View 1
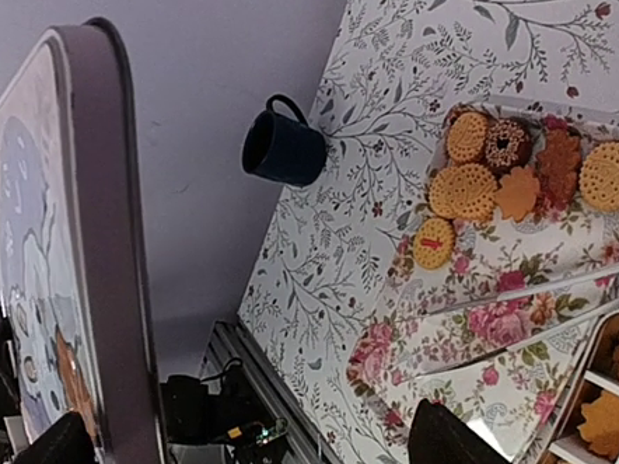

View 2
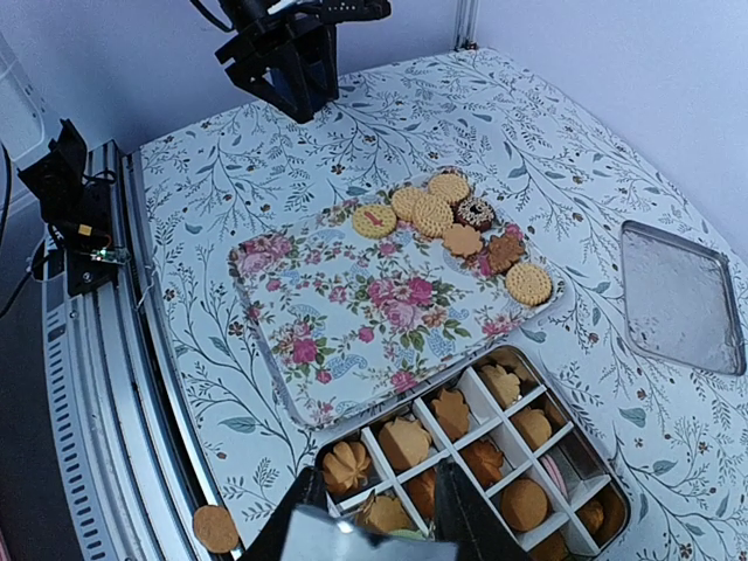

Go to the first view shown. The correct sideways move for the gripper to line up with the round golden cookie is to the right.
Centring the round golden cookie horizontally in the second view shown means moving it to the left.
